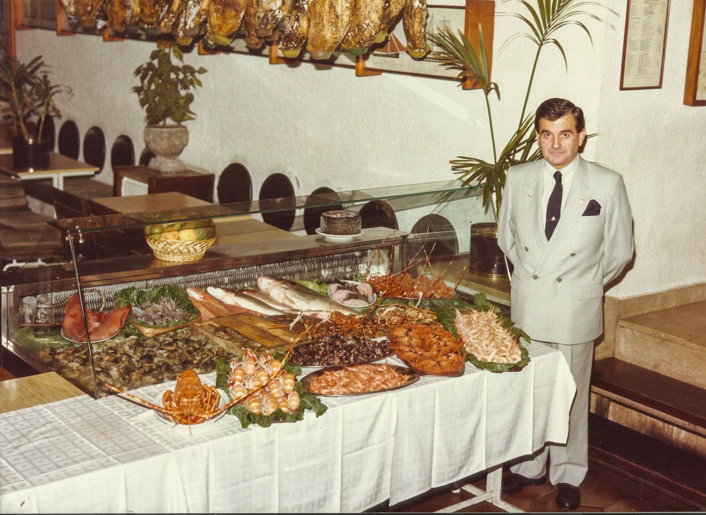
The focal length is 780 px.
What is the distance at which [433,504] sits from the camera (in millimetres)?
3293

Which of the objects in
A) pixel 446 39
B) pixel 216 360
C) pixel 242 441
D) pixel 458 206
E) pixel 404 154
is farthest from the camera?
pixel 404 154

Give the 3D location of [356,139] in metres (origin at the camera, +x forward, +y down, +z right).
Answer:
(5.18, -0.78, 0.02)

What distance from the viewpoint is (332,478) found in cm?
243

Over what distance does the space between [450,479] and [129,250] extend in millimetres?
1379

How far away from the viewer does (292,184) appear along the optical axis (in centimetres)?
571

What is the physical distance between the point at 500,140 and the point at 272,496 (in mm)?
2444

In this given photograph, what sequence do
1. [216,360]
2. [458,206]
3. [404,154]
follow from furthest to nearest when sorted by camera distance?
[404,154] → [458,206] → [216,360]

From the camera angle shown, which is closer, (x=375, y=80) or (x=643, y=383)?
(x=643, y=383)

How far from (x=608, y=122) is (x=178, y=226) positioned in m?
2.14

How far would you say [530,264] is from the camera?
3.12 meters

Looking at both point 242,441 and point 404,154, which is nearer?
point 242,441

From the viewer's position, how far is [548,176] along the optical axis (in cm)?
309

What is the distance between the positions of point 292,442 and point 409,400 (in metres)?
0.44

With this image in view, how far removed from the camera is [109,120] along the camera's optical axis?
8.09 m

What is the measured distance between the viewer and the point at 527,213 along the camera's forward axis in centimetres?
310

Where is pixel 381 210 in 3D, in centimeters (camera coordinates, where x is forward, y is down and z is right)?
(314, -19, 12)

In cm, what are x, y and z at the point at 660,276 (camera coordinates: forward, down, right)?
(415, 10, 162)

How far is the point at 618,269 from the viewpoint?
3.11 meters

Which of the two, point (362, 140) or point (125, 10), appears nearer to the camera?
point (125, 10)

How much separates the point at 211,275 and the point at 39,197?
575cm

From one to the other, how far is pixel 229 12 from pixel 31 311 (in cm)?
154

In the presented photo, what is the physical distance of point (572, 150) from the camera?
2.98m
